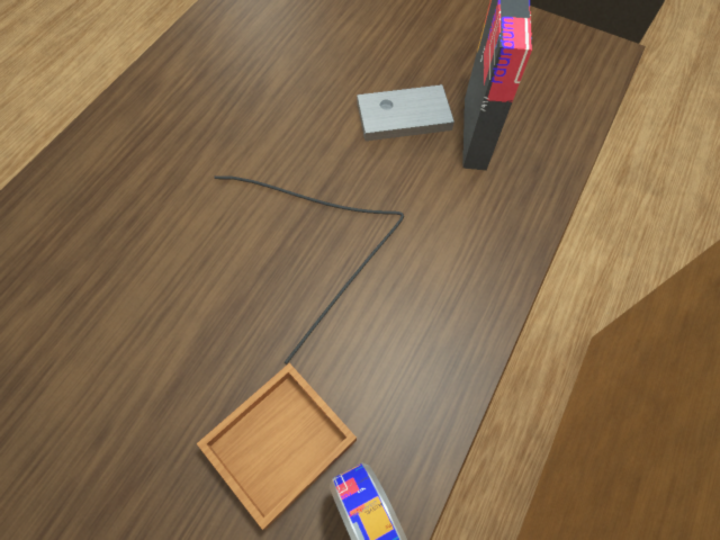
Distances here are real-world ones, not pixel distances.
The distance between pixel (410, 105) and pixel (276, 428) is 15.7 inches.
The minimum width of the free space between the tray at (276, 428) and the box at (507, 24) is 11.8 inches.
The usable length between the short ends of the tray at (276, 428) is 3.6 inches.
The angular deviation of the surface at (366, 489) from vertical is 58 degrees.
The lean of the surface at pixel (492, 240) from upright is 90 degrees.
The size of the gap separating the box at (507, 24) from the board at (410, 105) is 0.5 inches.
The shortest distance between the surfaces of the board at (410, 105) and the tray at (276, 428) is 11.2 inches.
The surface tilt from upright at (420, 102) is 90 degrees.
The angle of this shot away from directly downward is 26 degrees.
